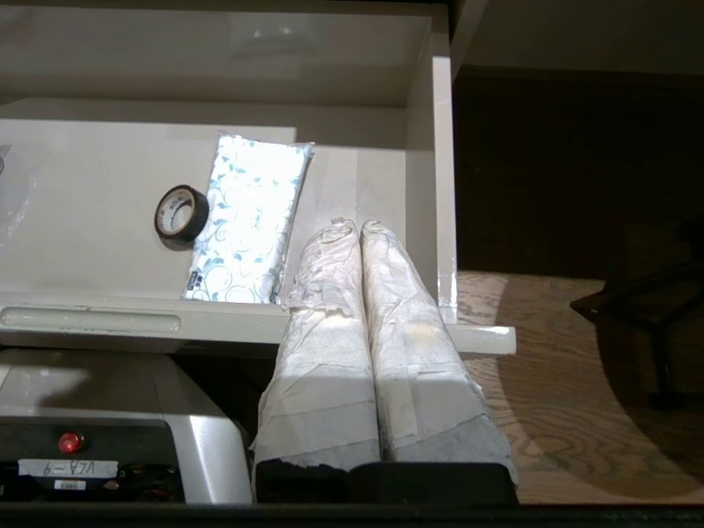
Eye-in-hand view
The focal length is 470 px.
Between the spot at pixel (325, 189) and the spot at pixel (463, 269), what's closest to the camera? The spot at pixel (325, 189)
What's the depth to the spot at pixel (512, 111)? 103.5 centimetres
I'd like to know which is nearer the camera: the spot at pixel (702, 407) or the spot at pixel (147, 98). The spot at pixel (147, 98)
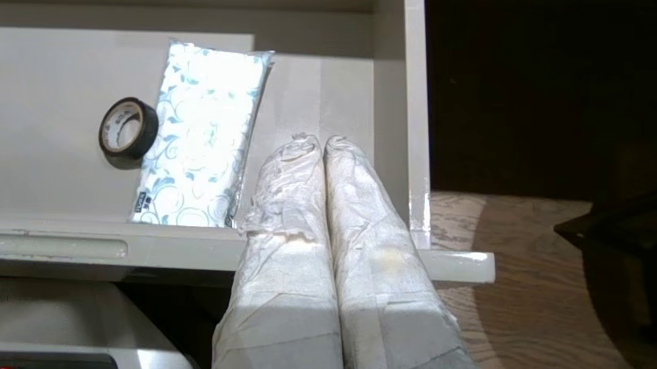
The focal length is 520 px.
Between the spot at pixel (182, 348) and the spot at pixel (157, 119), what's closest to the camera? The spot at pixel (157, 119)
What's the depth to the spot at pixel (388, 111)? 46.7 centimetres
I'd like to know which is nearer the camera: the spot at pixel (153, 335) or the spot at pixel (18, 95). The spot at pixel (18, 95)
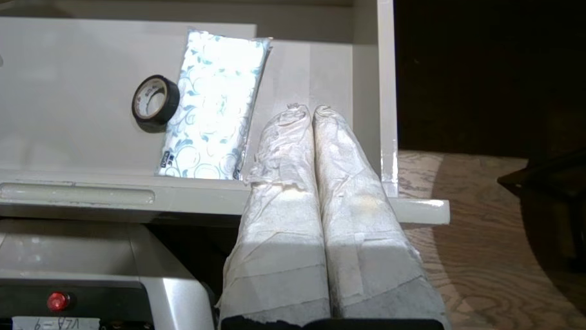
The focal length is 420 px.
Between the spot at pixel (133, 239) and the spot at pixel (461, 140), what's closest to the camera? The spot at pixel (133, 239)
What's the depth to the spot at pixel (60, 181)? 31.3 centimetres
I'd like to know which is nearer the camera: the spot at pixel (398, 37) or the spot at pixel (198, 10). The spot at pixel (198, 10)
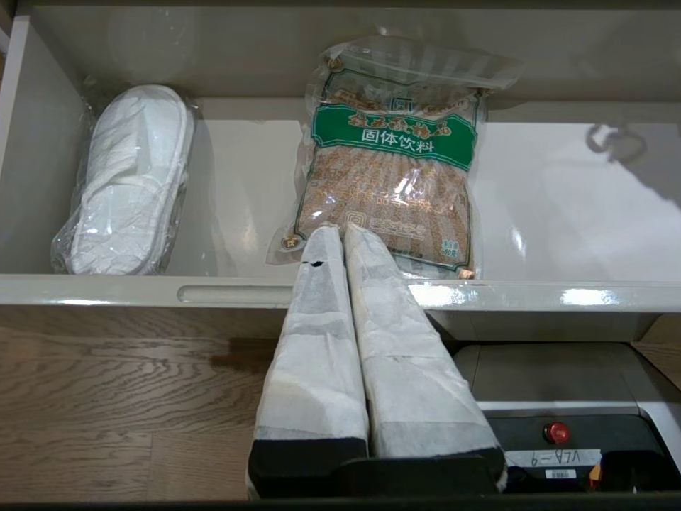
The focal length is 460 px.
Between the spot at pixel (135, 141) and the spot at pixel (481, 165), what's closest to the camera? The spot at pixel (135, 141)
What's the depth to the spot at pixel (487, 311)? 32.8 centimetres
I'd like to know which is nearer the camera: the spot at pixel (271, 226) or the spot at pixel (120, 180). The spot at pixel (120, 180)
